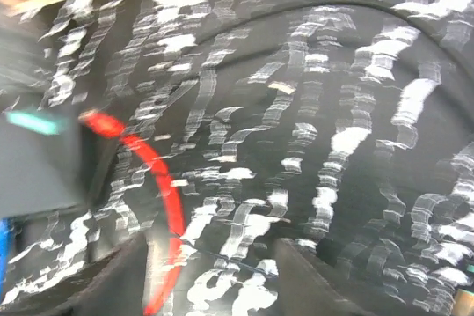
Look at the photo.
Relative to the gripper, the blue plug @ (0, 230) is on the left.
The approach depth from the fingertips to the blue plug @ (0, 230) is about 4.1 in.
